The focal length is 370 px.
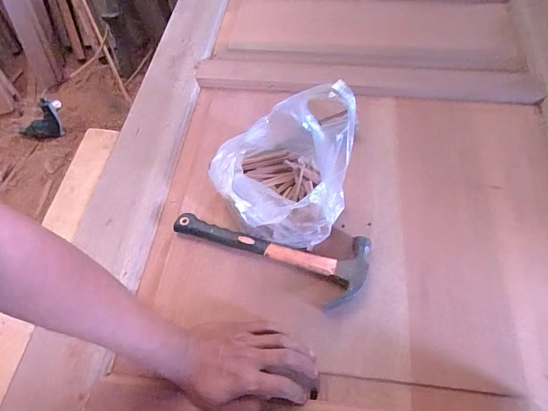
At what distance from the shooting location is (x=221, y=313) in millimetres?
476

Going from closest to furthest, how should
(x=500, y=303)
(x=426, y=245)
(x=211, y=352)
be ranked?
(x=211, y=352) < (x=500, y=303) < (x=426, y=245)

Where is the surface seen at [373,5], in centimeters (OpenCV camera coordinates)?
(24.6, -49.3, 92.3)

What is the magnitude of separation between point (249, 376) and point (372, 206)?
0.29m

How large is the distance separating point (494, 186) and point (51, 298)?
0.59 meters

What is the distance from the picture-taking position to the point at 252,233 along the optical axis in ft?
1.72

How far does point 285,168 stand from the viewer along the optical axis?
56.3 centimetres

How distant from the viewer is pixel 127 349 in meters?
0.37

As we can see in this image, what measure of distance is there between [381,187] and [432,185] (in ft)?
0.27

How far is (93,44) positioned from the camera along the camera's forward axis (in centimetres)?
229.8

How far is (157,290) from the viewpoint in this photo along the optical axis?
0.52 meters

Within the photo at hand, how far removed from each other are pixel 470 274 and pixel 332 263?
7.40 inches

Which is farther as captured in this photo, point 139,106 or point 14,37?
point 14,37

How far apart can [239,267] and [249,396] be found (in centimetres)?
16.0

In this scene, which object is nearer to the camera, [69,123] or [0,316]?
[0,316]

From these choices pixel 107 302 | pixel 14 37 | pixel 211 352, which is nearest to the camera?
pixel 107 302

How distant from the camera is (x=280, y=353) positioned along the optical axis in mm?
412

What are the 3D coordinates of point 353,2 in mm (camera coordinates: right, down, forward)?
(194, -498, 916)

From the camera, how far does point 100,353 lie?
1.505ft

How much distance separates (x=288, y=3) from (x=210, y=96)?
0.38m

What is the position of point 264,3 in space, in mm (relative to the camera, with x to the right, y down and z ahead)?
(-23, -491, 913)

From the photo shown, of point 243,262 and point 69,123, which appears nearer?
point 243,262

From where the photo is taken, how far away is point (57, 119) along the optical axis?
6.005 feet
